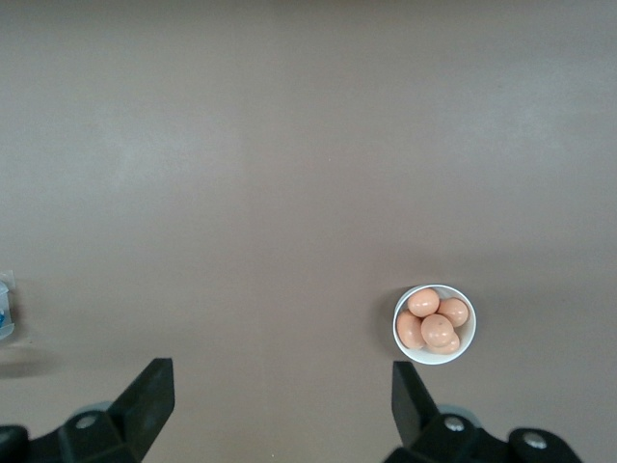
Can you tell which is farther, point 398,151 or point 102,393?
point 102,393

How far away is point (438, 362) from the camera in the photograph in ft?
1.749

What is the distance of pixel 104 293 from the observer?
574 mm

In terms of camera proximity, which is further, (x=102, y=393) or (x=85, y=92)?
(x=102, y=393)

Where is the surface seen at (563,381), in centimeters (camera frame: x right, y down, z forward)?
(39.6, 23.3, 57.9)

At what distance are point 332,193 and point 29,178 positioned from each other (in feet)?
1.493

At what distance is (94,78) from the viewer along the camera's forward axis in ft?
1.760

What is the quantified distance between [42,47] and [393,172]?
53.8cm

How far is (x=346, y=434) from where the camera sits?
0.595 meters

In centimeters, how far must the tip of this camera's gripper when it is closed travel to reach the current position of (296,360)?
44.1

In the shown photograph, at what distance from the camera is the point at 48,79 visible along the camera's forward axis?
53.8cm

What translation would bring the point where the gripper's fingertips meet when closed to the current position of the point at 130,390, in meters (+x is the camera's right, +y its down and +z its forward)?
(-0.049, -0.007, -0.040)

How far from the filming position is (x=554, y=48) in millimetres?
524

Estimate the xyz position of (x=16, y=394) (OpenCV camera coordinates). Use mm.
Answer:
(-471, 260, 594)

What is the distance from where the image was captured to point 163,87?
0.537 meters

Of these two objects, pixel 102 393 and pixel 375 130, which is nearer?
pixel 375 130

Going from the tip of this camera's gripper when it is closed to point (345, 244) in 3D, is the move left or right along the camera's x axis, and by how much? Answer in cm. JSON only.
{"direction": "right", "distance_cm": 6.3}

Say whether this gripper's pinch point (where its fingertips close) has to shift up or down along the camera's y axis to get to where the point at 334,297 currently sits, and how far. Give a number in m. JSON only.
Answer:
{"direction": "down", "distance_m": 0.039}

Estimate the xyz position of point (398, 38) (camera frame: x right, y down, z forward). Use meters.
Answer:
(0.124, -0.276, 0.525)

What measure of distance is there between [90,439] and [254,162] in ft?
1.566

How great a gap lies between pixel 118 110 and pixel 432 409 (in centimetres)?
58.2

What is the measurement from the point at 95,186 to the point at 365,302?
443mm

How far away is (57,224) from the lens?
1.847 feet

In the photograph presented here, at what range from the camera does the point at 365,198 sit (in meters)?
0.552

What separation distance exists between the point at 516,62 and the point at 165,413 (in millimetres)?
606
